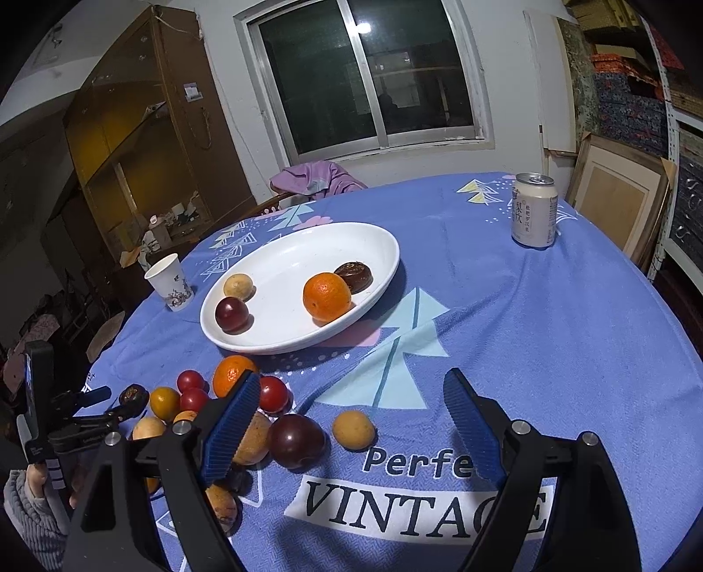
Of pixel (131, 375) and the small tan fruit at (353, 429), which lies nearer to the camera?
Going with the small tan fruit at (353, 429).

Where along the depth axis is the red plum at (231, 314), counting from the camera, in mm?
It's roughly 276 millimetres from the lens.

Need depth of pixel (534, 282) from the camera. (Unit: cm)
Its depth is about 24.4 centimetres.

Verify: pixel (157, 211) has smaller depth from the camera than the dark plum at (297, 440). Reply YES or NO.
NO

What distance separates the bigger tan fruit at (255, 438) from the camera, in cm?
Around 16.2 centimetres.

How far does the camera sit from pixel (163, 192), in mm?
About 1400 millimetres from the camera.

